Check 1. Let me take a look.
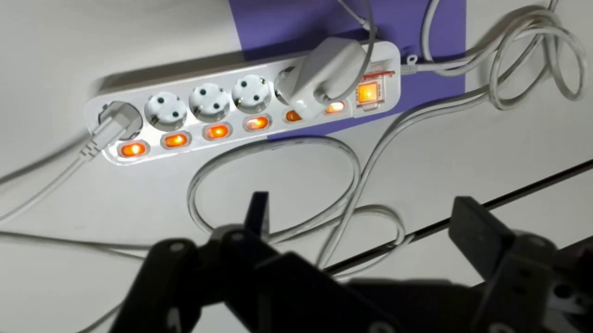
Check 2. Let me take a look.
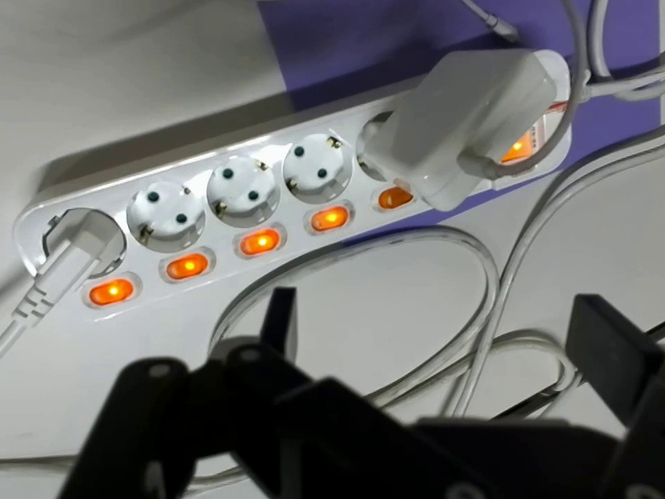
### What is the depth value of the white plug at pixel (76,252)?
24.3 cm

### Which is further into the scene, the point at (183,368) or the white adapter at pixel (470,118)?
The white adapter at pixel (470,118)

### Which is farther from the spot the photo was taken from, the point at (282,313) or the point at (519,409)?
The point at (519,409)

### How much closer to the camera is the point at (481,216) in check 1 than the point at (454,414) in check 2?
28.3 cm

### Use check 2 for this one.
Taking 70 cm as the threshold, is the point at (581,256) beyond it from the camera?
No

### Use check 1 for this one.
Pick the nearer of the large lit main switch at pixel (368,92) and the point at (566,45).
The large lit main switch at pixel (368,92)

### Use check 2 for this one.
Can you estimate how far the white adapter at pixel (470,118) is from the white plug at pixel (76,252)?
18.9 cm

